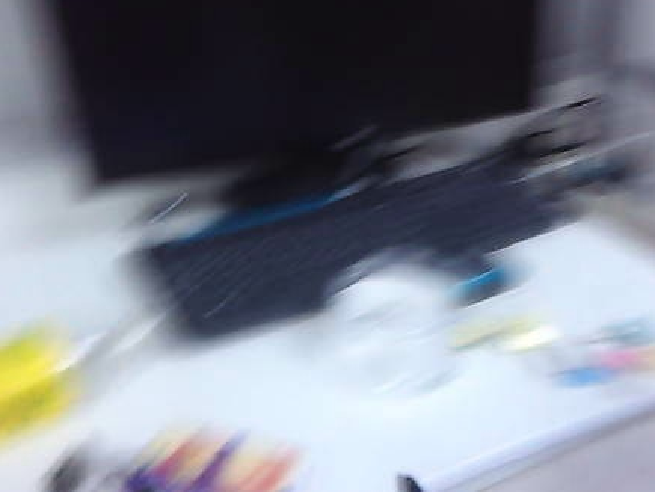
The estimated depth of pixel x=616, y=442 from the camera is 0.556 m.
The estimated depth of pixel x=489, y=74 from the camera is 0.769 m.
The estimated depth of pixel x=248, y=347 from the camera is 0.566 m.
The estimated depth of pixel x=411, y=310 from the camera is 0.612 m.
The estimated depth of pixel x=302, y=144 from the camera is 0.703 m.
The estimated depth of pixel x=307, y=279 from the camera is 0.614 m.
